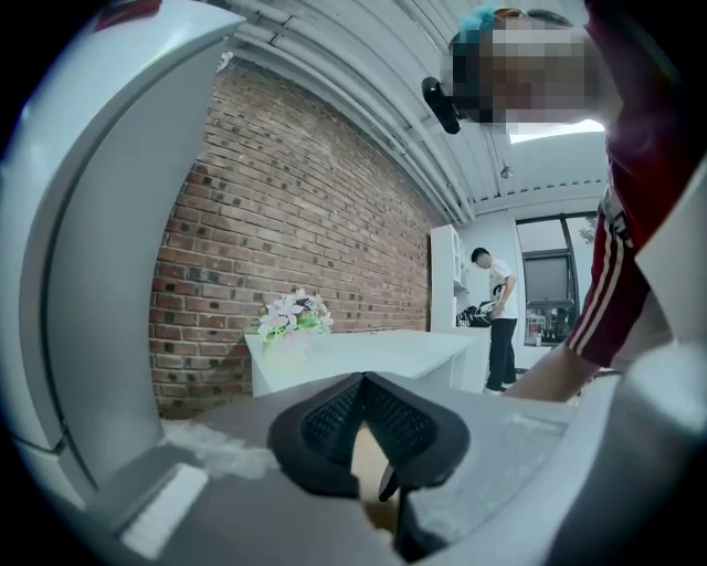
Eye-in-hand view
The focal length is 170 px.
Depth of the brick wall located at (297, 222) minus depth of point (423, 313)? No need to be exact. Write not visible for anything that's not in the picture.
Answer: -3 ft.
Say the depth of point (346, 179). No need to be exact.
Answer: 3 ft.
